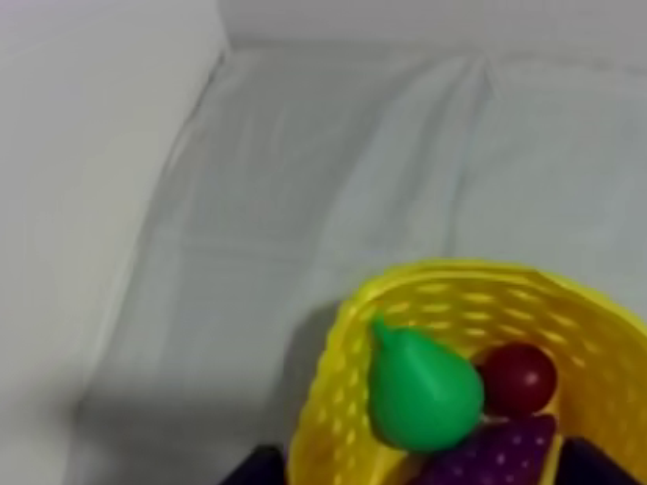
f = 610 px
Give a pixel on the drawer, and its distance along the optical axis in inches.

I'd need a view that shows the drawer, and this one doesn't.

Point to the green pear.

[423, 391]

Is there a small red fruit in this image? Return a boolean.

True

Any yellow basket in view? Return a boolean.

True

